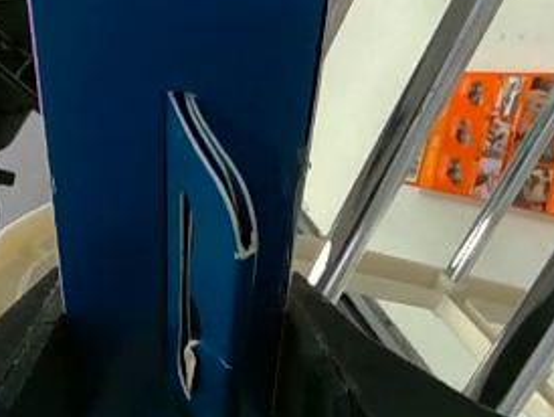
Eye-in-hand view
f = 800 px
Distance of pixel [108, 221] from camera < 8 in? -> yep
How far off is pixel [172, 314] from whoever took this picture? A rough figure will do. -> 11 cm or so.
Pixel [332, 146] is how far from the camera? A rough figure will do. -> Estimated at 83 cm.
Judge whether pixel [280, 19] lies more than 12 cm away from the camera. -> nope
